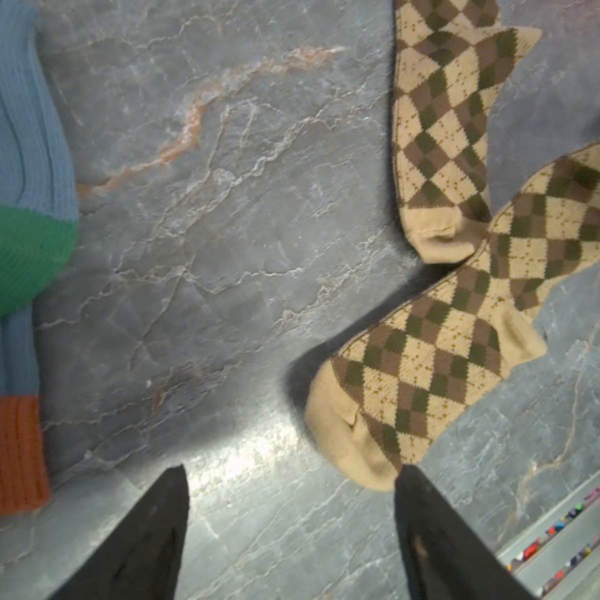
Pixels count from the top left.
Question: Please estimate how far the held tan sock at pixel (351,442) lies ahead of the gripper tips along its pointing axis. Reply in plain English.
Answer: Only counting the approach direction, the held tan sock at pixel (351,442) is forward of the fingertip plane by 5.5 centimeters.

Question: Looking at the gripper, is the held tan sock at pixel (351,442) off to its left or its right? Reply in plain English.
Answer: With the gripper as reference, the held tan sock at pixel (351,442) sits to the right.

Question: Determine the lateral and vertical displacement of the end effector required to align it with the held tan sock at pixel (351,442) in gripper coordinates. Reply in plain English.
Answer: To line the gripper up with the held tan sock at pixel (351,442) in its own frame, it should move 3.3 centimeters to the right and 4.7 centimeters down.

